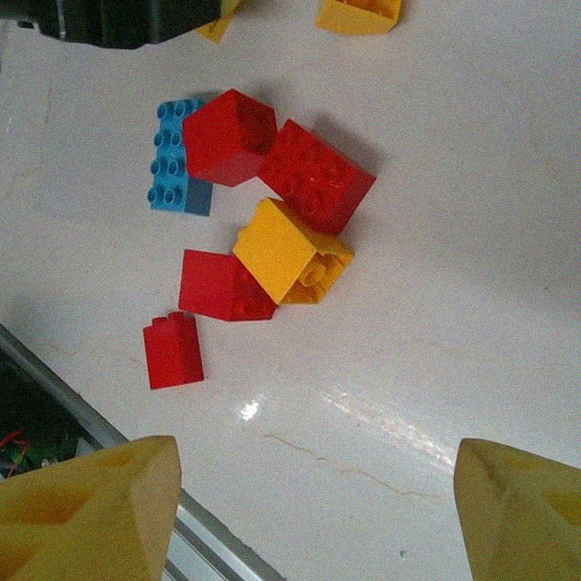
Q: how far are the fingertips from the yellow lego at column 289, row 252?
4.8 in
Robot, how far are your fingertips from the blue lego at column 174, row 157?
8.8 in
